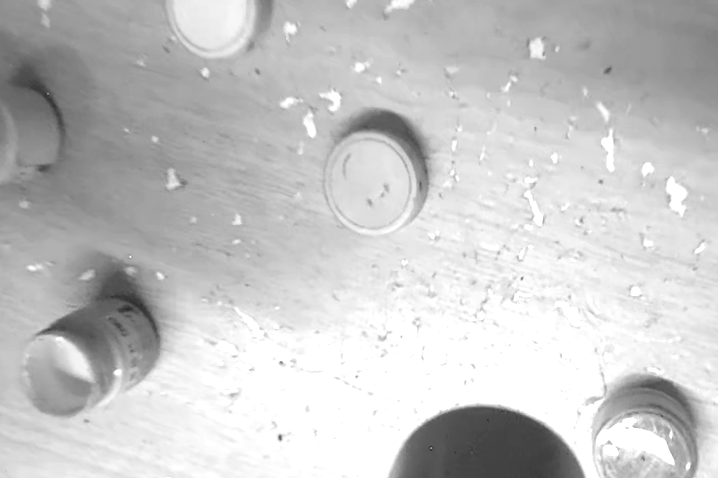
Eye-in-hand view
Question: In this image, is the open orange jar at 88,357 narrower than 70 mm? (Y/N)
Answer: Y

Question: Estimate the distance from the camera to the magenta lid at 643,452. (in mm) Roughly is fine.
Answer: 211 mm

